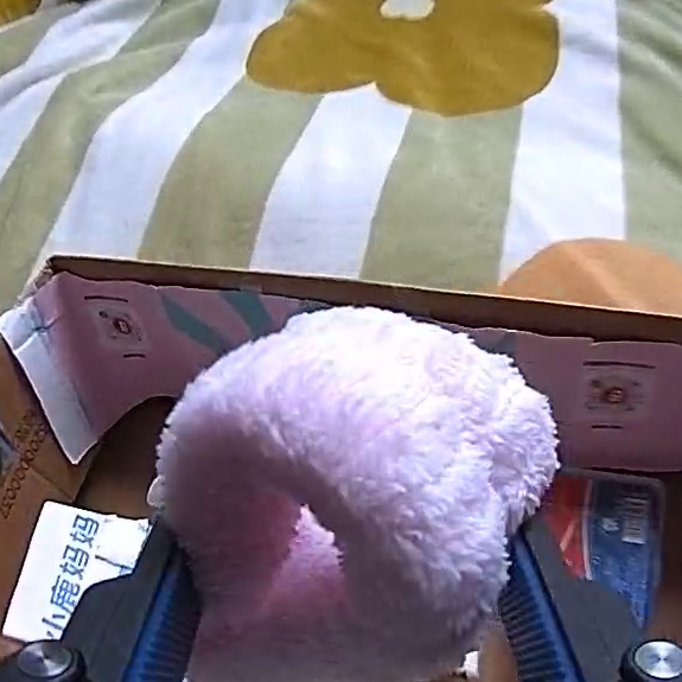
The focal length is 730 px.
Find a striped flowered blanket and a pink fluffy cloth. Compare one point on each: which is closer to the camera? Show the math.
Striped flowered blanket: at (190, 38), depth ~ 57.6 cm
Pink fluffy cloth: at (355, 466), depth ~ 9.9 cm
Depths: 9.9 < 57.6
Answer: pink fluffy cloth
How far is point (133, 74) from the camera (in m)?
0.524
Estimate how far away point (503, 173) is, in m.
0.407
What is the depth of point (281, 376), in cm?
10.6
